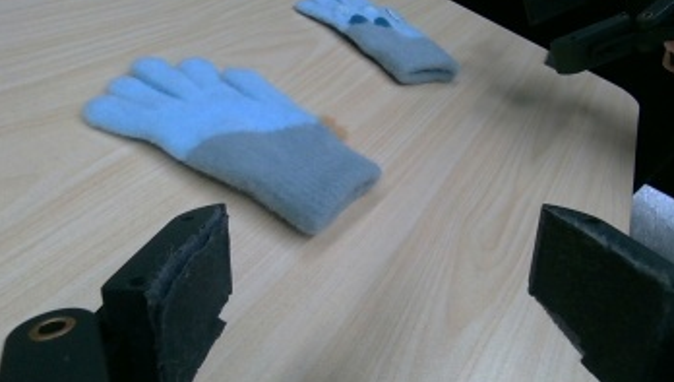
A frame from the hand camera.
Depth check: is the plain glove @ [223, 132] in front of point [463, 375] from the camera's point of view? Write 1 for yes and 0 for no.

0

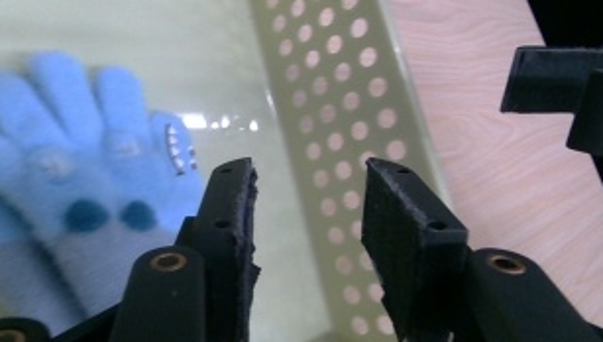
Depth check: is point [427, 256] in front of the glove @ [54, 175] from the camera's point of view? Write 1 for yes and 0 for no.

1

